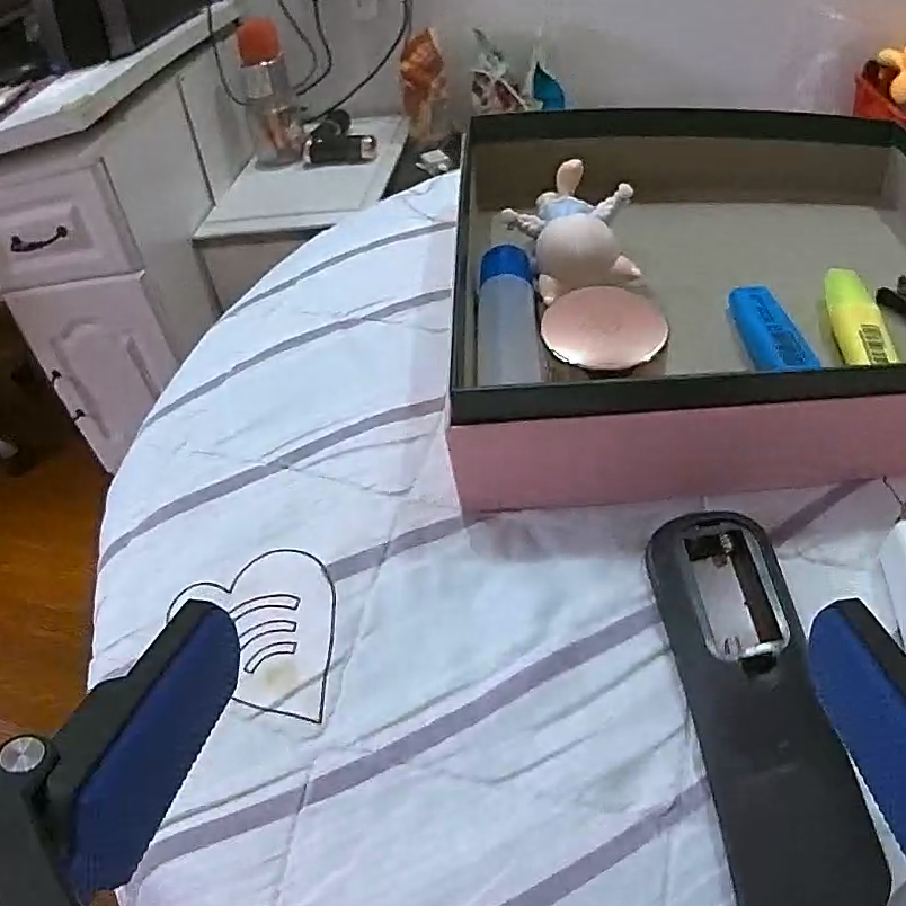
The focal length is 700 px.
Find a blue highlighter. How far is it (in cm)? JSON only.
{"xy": [772, 344], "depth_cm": 28.5}
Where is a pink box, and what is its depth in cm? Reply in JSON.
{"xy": [761, 443], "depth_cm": 23.5}
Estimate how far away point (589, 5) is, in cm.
106.2
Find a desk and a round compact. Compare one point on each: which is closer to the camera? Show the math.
Desk: at (6, 139), depth ≈ 67.9 cm
Round compact: at (603, 336), depth ≈ 23.8 cm
Compare the depths: 23.8 < 67.9
Closer: round compact
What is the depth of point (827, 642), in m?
0.104
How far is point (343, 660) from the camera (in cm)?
21.0
